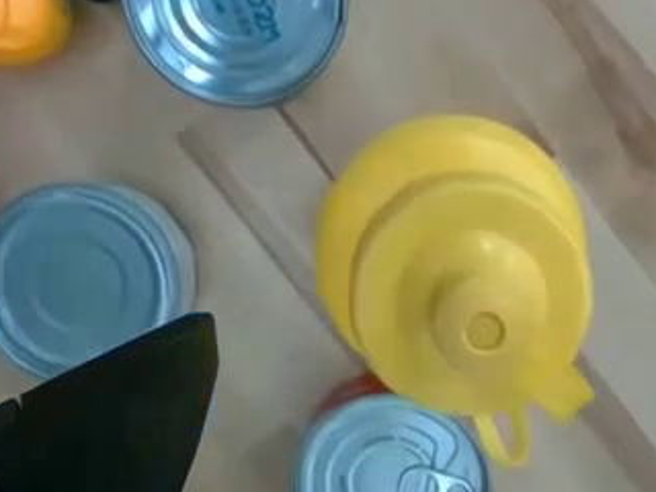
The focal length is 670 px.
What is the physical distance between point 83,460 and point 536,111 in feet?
0.847

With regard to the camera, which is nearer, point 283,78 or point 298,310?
point 283,78

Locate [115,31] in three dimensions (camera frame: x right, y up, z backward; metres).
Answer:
(-0.091, 0.094, -0.303)

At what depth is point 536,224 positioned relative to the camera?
11.4 centimetres

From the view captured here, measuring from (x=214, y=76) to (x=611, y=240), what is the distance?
186mm

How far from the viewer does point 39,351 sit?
295mm

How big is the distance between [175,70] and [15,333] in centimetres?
13.0

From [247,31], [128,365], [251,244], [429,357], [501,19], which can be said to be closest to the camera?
[128,365]

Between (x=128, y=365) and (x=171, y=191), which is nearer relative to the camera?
(x=128, y=365)

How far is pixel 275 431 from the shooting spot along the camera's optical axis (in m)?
0.324

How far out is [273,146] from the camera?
303mm

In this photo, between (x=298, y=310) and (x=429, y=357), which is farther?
(x=298, y=310)

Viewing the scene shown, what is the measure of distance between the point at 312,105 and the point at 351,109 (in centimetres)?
1.7

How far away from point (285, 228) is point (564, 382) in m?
0.200

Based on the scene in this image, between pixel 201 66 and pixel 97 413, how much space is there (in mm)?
203

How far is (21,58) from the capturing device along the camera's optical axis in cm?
28.0

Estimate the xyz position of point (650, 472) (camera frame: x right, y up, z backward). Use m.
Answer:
(0.157, -0.110, -0.307)

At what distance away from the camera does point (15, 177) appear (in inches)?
12.47

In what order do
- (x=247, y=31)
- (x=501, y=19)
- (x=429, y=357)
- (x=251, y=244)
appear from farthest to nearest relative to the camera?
(x=251, y=244) > (x=501, y=19) > (x=247, y=31) > (x=429, y=357)

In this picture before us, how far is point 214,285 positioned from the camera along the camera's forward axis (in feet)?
1.036

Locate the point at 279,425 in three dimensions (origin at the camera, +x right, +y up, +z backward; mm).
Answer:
(-22, -85, -324)

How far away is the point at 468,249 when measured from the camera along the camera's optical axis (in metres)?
0.113

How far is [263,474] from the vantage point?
1.078 ft
